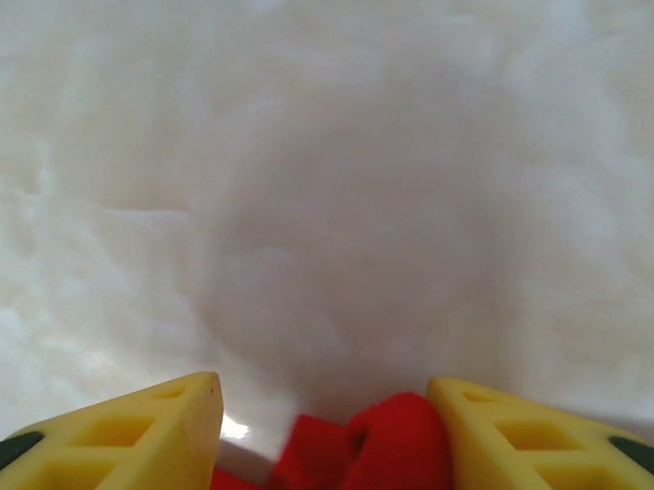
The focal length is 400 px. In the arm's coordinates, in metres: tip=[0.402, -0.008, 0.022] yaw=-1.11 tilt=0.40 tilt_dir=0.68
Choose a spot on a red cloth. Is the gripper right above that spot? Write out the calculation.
Red cloth: pixel (391, 448)
Spot straight below the gripper: (326, 383)
Error right in the image ≈ 0.014 m
Error up in the image ≈ -0.004 m
Image right, in the arm's axes = (cos(yaw), sin(yaw)) = (cos(-1.11), sin(-1.11)) = (0.445, -0.896)
Image up, in the arm's axes = (-sin(yaw), cos(yaw)) = (0.896, 0.445)
Move = error right · image right + error up · image up = 0.014 · (0.445, -0.896) + (-0.004) · (0.896, 0.445) = (0.003, -0.014) m
Target = tip + move = (0.402, -0.008) + (0.003, -0.014) = (0.405, -0.022) m
Distance to move = √(0.003² + (-0.014)²) = 0.014 m
Lined up (within 0.02 m)? 0.014 < 0.02, so yes
